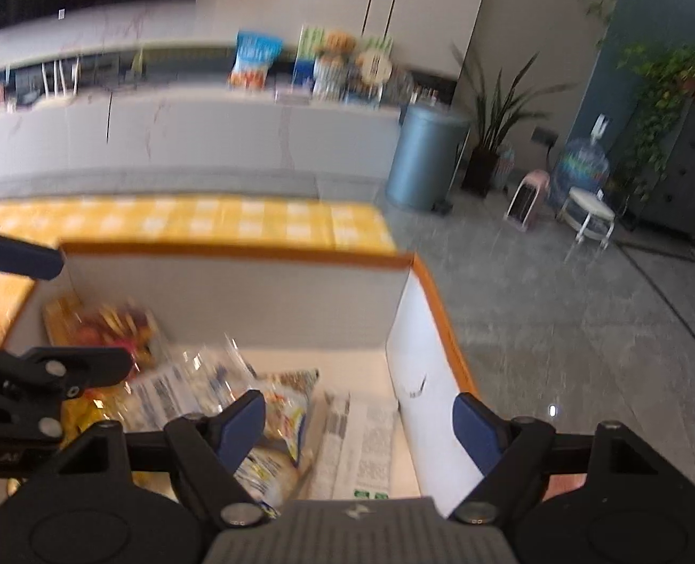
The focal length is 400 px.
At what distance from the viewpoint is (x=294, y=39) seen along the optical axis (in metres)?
1.428

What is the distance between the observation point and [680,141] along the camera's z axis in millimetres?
1580

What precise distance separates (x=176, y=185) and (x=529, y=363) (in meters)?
1.328

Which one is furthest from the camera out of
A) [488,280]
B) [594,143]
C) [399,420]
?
[594,143]

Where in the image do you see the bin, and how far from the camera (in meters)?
(428, 158), 1.392 meters

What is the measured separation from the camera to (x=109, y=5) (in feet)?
3.538

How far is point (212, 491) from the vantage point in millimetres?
60

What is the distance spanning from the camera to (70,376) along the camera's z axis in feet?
0.379

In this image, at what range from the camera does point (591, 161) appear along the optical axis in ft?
5.603

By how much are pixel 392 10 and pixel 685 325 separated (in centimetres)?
189.5

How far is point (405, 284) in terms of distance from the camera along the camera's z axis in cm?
32.4

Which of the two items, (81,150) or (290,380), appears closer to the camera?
(290,380)

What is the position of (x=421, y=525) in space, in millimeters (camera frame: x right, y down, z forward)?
(11, 37, 52)

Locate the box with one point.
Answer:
[420, 339]

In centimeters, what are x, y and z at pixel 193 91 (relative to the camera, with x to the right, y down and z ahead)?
(-60.3, -74.6, 136.3)

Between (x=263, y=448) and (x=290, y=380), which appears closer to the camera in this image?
(x=263, y=448)

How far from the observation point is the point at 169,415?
224mm

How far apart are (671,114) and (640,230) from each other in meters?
0.805

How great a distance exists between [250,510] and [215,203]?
523 mm
